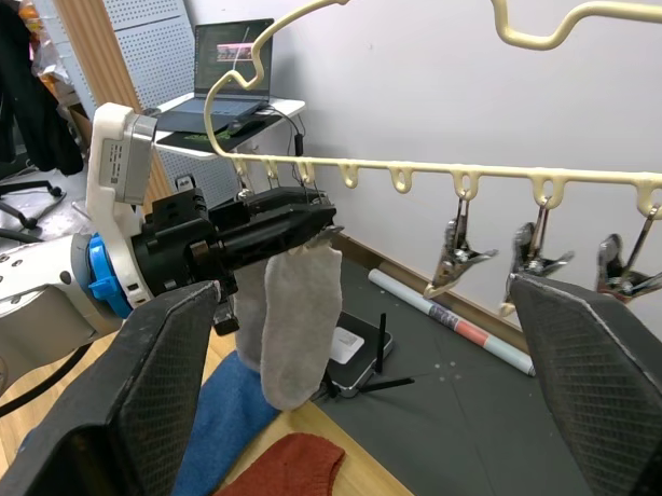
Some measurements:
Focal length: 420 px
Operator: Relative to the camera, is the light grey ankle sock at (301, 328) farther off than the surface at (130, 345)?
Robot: yep
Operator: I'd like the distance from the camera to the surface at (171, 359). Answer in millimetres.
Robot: 75 millimetres
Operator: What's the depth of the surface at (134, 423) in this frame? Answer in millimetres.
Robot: 62 millimetres
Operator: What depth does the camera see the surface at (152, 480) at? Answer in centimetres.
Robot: 6.7 centimetres
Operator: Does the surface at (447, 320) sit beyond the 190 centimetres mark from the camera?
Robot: nope
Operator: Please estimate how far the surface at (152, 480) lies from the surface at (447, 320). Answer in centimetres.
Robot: 117.3 centimetres
